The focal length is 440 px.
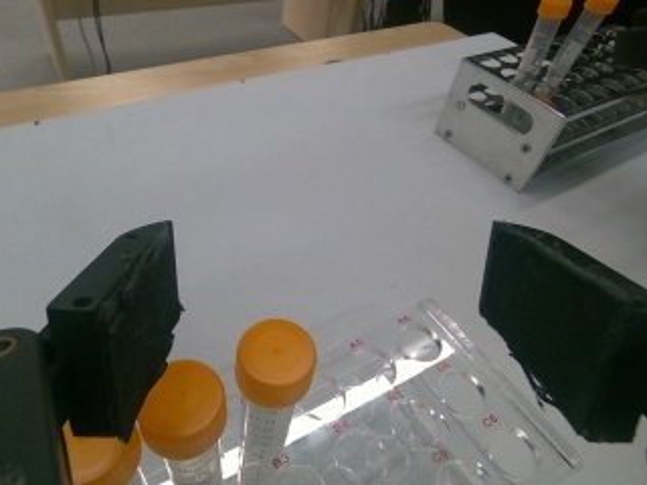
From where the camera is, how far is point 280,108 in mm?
421

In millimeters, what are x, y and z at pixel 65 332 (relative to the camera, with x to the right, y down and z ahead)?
(-38, 13, 61)

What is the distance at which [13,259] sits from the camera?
0.253 m

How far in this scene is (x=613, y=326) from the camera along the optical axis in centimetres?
7.3

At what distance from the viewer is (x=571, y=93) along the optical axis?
0.358 metres

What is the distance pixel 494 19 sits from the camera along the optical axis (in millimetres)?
1327

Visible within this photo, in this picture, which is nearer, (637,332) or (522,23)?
(637,332)

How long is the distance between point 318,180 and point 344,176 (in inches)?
0.93

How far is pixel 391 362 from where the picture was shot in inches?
6.72

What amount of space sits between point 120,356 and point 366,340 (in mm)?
122

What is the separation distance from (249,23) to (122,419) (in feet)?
8.202

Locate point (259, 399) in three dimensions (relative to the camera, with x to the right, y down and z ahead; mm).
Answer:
(-16, 39, 109)

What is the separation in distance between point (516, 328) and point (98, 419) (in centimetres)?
8.2

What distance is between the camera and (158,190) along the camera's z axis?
31.6 cm

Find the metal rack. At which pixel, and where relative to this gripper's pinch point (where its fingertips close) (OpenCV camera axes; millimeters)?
(544, 112), offset (163, -103, 227)

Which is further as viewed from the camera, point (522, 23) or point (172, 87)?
point (522, 23)

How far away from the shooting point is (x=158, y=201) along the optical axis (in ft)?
1.010

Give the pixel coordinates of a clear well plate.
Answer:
(437, 403)

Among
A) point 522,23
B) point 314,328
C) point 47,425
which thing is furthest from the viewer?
point 522,23
